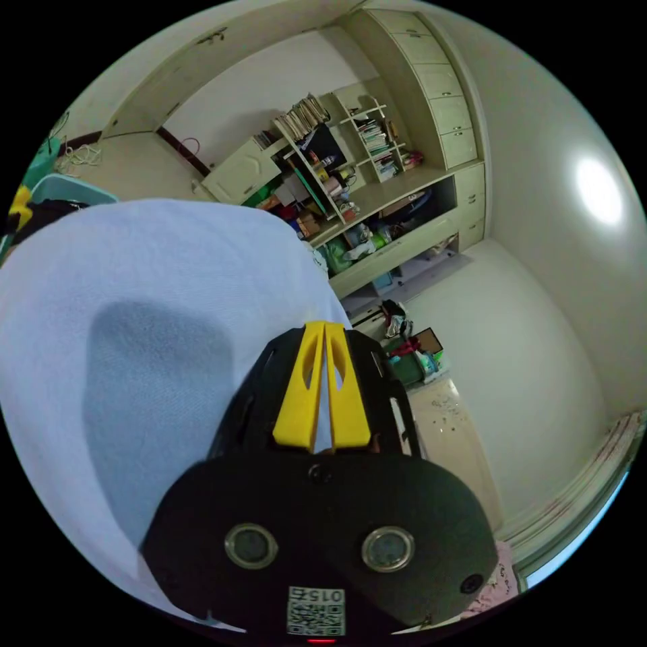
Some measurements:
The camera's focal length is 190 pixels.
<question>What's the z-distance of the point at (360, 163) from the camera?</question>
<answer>Approximately 2.74 m</answer>
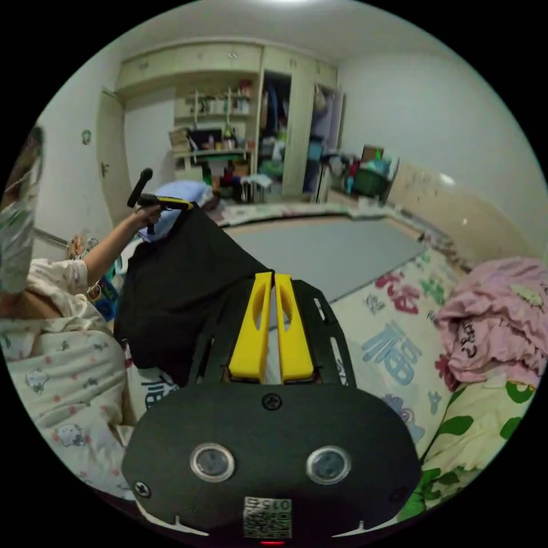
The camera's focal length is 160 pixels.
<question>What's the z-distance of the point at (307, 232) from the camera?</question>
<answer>Approximately 1.14 m</answer>
